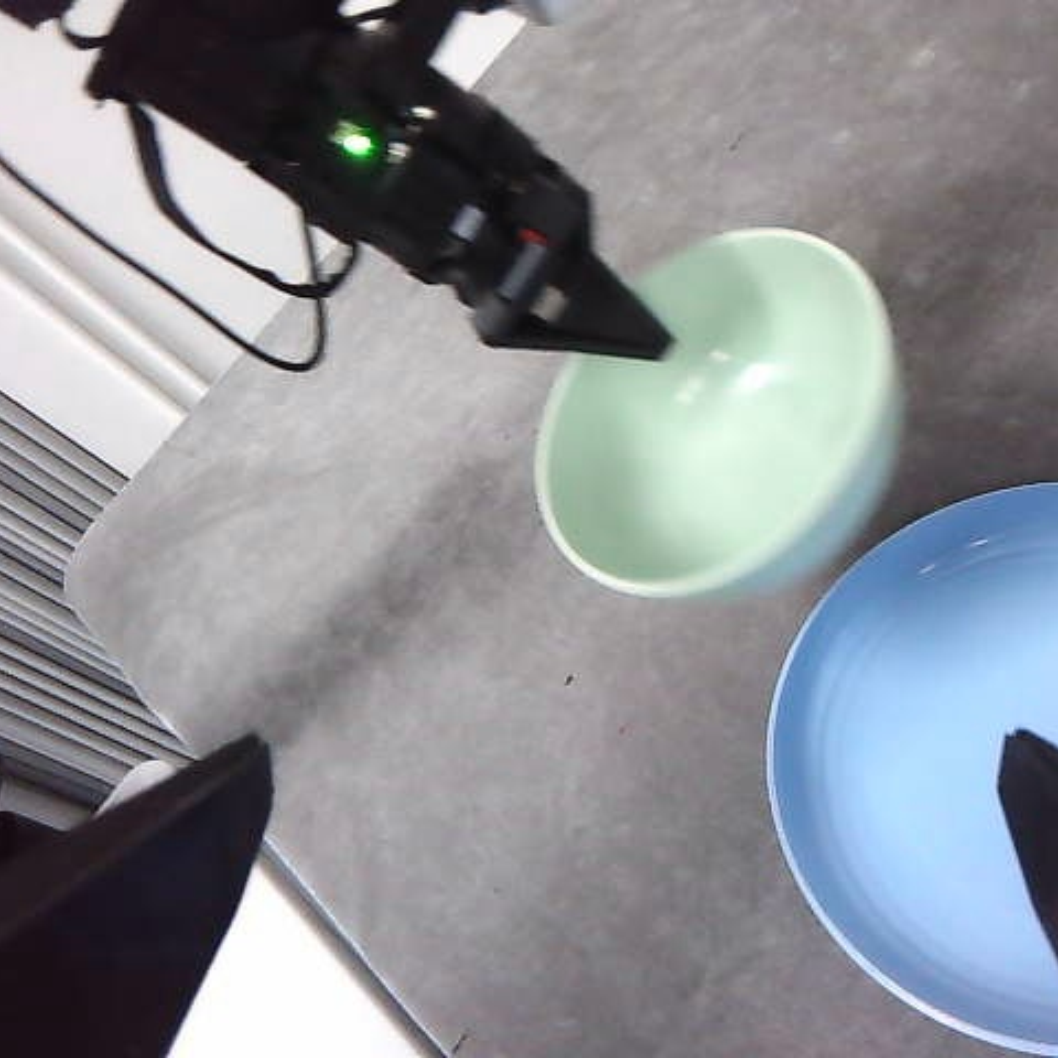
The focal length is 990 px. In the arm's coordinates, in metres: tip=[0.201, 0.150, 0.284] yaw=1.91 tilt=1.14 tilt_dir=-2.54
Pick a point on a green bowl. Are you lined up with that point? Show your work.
Green bowl: pixel (717, 468)
Where the gripper would land if lowered straight down: below the image
Error right in the image: about -0.061 m
Error up in the image: about 0.226 m
Image right, in the arm's axes = (cos(yaw), sin(yaw)) = (cos(1.91), sin(1.91)) = (-0.333, 0.943)
Image up, in the arm's axes = (-sin(yaw), cos(yaw)) = (-0.943, -0.333)
Move = error right * image right + error up * image up = -0.061 * (-0.333, 0.943) + 0.226 * (-0.943, -0.333) = (-0.193, -0.133) m
New position = tip + move = (0.201, 0.150) + (-0.193, -0.133) = (0.008, 0.017) m
Distance to move = sqrt((-0.193)^2 + (-0.133)^2) = 0.234 m
Lined up (within 0.02 m)? 0.234 >= 0.02, so no
